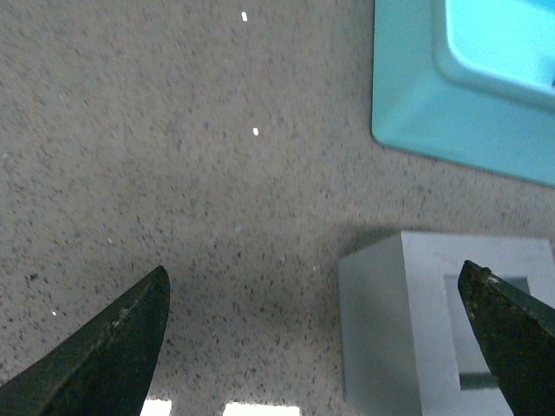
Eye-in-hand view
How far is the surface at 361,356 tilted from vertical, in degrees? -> 0 deg
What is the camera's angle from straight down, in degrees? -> 24 deg
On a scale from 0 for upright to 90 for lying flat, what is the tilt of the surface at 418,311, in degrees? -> 89 deg
